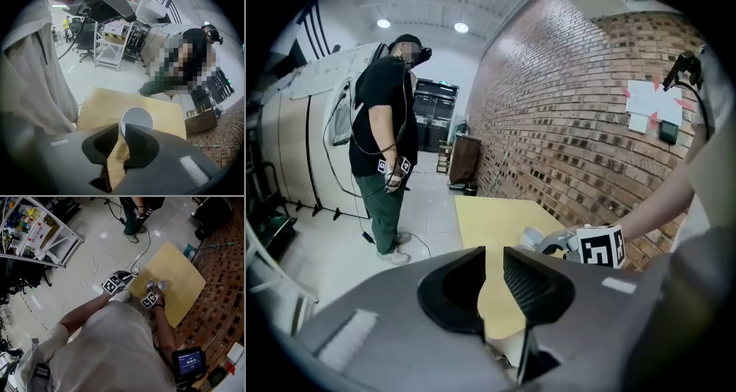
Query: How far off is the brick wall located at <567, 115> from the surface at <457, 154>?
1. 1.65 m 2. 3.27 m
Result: 1.
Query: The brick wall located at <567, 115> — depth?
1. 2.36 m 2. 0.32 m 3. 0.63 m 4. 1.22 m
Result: 3.
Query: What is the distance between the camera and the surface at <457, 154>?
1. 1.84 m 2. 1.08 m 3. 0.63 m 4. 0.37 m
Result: 1.
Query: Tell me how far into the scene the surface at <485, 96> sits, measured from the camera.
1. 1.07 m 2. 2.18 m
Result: 2.
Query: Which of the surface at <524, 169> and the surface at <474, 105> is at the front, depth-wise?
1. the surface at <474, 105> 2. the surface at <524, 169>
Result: 2.
